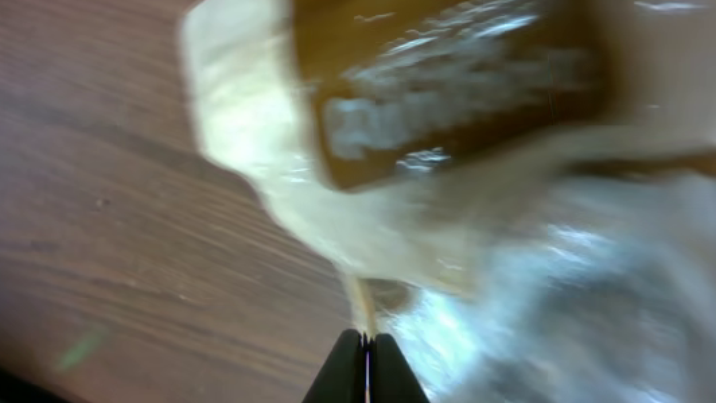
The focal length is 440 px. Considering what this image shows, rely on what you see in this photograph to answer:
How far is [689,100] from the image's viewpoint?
0.325ft

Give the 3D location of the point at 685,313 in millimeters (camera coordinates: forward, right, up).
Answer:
(123, 95, -32)

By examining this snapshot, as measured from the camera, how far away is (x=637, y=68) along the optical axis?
0.325 feet

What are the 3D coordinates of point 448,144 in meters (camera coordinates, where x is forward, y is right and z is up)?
(0.125, 0.026, 0.016)

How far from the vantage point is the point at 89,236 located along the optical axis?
0.23 metres

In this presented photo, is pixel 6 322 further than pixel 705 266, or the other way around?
pixel 6 322

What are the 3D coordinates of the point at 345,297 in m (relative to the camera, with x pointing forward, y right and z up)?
(0.178, -0.005, -0.039)

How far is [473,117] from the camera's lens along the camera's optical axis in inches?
4.63

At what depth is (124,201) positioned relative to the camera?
201mm

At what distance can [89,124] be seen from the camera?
0.593 feet

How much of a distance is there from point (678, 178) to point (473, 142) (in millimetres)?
53

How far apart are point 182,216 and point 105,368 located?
198 millimetres

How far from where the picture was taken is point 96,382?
0.34 m

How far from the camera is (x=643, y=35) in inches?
3.75

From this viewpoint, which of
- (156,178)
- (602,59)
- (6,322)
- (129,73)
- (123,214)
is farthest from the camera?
(6,322)

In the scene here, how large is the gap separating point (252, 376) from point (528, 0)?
0.735ft

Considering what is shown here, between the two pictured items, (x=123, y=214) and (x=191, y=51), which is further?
(x=123, y=214)

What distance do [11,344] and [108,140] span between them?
0.963ft

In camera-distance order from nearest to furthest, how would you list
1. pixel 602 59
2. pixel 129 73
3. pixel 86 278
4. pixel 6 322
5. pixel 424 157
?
pixel 602 59 → pixel 424 157 → pixel 129 73 → pixel 86 278 → pixel 6 322

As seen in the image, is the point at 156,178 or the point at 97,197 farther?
the point at 97,197

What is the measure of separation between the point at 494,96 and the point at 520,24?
0.72 inches

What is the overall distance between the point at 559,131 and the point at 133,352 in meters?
0.28

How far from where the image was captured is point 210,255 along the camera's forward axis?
19.7 cm
